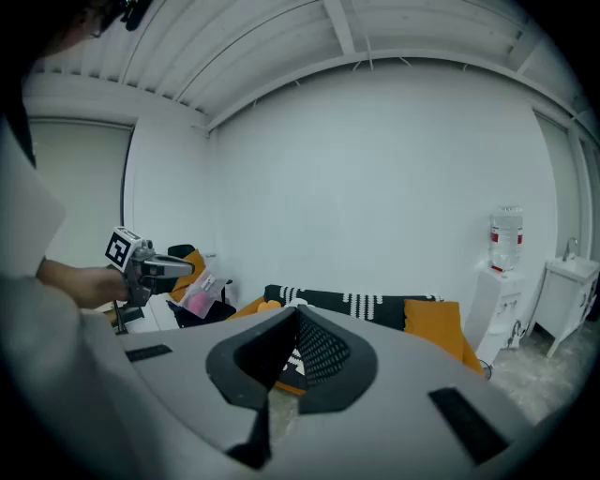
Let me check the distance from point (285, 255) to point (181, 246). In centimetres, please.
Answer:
About 118.7 centimetres
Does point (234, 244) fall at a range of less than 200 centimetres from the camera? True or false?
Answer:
True
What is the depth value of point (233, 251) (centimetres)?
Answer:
About 164.0 centimetres
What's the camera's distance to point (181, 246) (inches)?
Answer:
About 52.1 inches
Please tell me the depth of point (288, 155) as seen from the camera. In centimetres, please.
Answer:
About 123.4 centimetres
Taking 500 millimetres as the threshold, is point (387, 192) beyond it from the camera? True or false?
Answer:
True
